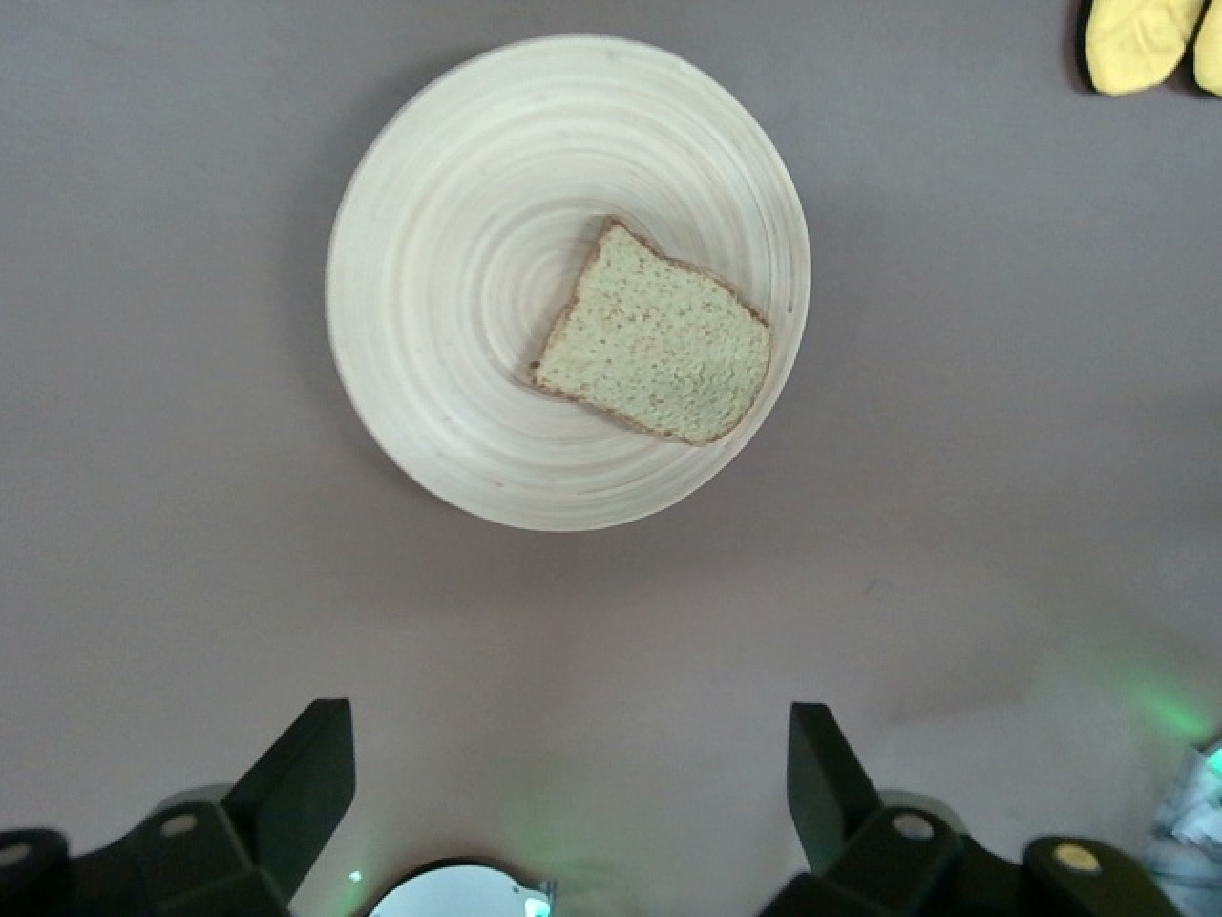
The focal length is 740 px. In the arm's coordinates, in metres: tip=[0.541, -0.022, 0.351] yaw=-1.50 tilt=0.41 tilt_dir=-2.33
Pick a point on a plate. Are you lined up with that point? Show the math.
Plate: at (461, 383)
Spot straight below the gripper: (447, 373)
Gap right in the picture ≈ 0.008 m
Gap up in the picture ≈ -0.007 m
Picture right, in the arm's axes = (cos(yaw), sin(yaw)) = (cos(-1.50), sin(-1.50)) = (0.071, -0.997)
Picture up, in the arm's axes = (-sin(yaw), cos(yaw)) = (0.997, 0.071)
Move = gap right × picture right + gap up × picture up = 0.008 × (0.071, -0.997) + (-0.007) × (0.997, 0.071) = (-0.006, -0.008) m
Goal = tip + move = (0.541, -0.022) + (-0.006, -0.008) = (0.535, -0.030) m
Length of the move = √((-0.006)² + (-0.008)²) = 0.010 m
Lined up (within 0.02 m)? 0.010 < 0.02, so yes
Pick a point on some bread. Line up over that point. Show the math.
Bread: at (655, 354)
Spot straight below the gripper: (447, 373)
Gap right in the picture ≈ 0.133 m
Gap up in the picture ≈ 0.005 m
Picture right, in the arm's axes = (cos(yaw), sin(yaw)) = (cos(-1.50), sin(-1.50)) = (0.071, -0.997)
Picture up, in the arm's axes = (-sin(yaw), cos(yaw)) = (0.997, 0.071)
Move = gap right × picture right + gap up × picture up = 0.133 × (0.071, -0.997) + 0.005 × (0.997, 0.071) = (0.014, -0.132) m
Goal = tip + move = (0.541, -0.022) + (0.014, -0.132) = (0.555, -0.154) m
Length of the move = √(0.014² + (-0.132)²) = 0.133 m
Lined up before moving (within 0.02 m)? 0.133 ≥ 0.02, so no
